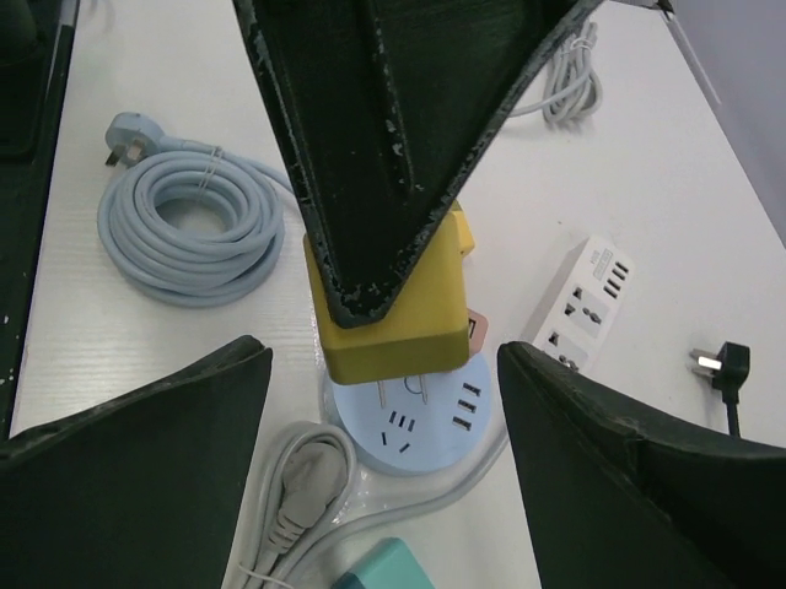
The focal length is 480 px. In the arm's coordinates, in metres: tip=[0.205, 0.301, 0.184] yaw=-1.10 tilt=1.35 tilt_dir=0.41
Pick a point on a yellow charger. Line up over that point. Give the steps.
Yellow charger: at (421, 338)
Going straight down, the gripper lands at: (381, 350)
Gap right in the image ≈ 0.004 m
Gap up in the image ≈ -0.004 m
Image right, in the arm's axes = (cos(yaw), sin(yaw)) = (cos(-1.10), sin(-1.10)) = (0.454, -0.891)
Image up, in the arm's axes = (-sin(yaw), cos(yaw)) = (0.891, 0.454)
Move = gap right × image right + gap up × image up = 0.004 × (0.454, -0.891) + (-0.004) × (0.891, 0.454) = (-0.002, -0.005) m
Goal = tip + move = (0.205, 0.301) + (-0.002, -0.005) = (0.203, 0.296) m
Length of the move = √((-0.002)² + (-0.005)²) = 0.005 m
Lined up before moving (within 0.02 m)? 0.005 < 0.02, so yes
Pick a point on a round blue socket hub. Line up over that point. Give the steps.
Round blue socket hub: at (413, 426)
Going straight down, the gripper lands at: (381, 350)
Gap right in the image ≈ 0.060 m
Gap up in the image ≈ 0.009 m (measured in the arm's xy plane; from this camera angle, the point appears below the landing spot)
Image right, in the arm's axes = (cos(yaw), sin(yaw)) = (cos(-1.10), sin(-1.10)) = (0.454, -0.891)
Image up, in the arm's axes = (-sin(yaw), cos(yaw)) = (0.891, 0.454)
Move = gap right × image right + gap up × image up = 0.060 × (0.454, -0.891) + 0.009 × (0.891, 0.454) = (0.035, -0.049) m
Goal = tip + move = (0.205, 0.301) + (0.035, -0.049) = (0.240, 0.252) m
Length of the move = √(0.035² + (-0.049)²) = 0.060 m
Lined up before moving (within 0.02 m)? 0.060 ≥ 0.02, so no
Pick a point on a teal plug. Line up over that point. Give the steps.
Teal plug: at (388, 567)
Going straight down, the gripper lands at: (381, 350)
Gap right in the image ≈ 0.046 m
Gap up in the image ≈ -0.067 m
Image right, in the arm's axes = (cos(yaw), sin(yaw)) = (cos(-1.10), sin(-1.10)) = (0.454, -0.891)
Image up, in the arm's axes = (-sin(yaw), cos(yaw)) = (0.891, 0.454)
Move = gap right × image right + gap up × image up = 0.046 × (0.454, -0.891) + (-0.067) × (0.891, 0.454) = (-0.039, -0.071) m
Goal = tip + move = (0.205, 0.301) + (-0.039, -0.071) = (0.166, 0.230) m
Length of the move = √((-0.039)² + (-0.071)²) = 0.081 m
Lined up before moving (within 0.02 m)? 0.081 ≥ 0.02, so no
